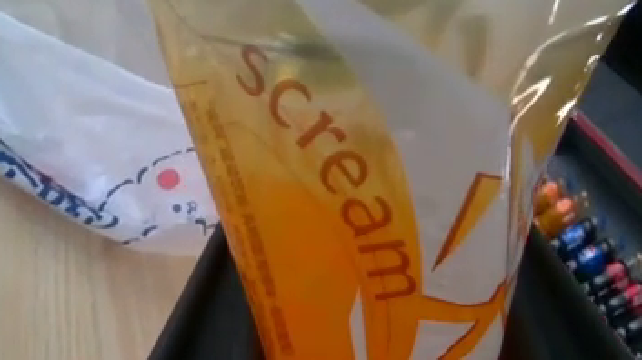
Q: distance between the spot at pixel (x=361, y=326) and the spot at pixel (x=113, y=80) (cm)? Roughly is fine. 24 centimeters
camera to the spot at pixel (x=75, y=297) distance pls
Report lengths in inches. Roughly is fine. 10 inches
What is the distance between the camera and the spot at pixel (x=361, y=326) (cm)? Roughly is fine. 8 centimeters
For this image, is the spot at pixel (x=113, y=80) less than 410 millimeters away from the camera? yep
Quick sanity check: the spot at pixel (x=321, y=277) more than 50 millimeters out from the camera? yep
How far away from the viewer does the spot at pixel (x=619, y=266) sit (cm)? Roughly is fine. 219 centimeters
